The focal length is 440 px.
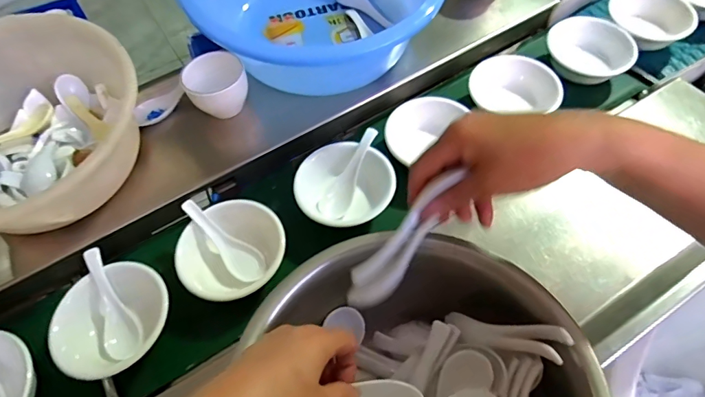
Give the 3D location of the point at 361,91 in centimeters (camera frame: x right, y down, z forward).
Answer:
(1.3, -16.0, 65.6)

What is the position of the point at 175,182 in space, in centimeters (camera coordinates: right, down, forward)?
(-23.0, -2.1, 56.7)

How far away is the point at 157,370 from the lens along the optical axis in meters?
0.451

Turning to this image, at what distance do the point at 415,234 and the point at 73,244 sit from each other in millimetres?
413

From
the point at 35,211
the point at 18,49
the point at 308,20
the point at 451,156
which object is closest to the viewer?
the point at 451,156

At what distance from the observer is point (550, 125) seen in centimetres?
26.7

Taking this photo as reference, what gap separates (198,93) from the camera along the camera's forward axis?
0.527 m

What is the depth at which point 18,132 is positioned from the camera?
539 mm

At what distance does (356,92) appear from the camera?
657 millimetres

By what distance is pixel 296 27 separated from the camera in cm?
62.5

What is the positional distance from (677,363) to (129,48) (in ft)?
8.067

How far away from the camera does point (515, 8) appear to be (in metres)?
0.664

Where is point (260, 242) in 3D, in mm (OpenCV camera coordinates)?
(-103, 50, 489)

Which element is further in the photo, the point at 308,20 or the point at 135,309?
the point at 308,20

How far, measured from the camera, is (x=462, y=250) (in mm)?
353

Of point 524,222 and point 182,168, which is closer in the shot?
point 524,222

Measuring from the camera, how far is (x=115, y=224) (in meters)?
0.526

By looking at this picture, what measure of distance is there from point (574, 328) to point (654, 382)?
104.7 cm

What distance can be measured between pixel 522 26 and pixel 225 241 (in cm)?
54.4

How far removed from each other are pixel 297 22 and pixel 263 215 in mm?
309

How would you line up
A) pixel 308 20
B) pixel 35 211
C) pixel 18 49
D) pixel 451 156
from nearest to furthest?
pixel 451 156
pixel 35 211
pixel 18 49
pixel 308 20

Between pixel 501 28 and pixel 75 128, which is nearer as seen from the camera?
pixel 75 128

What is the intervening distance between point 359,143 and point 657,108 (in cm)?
39.2
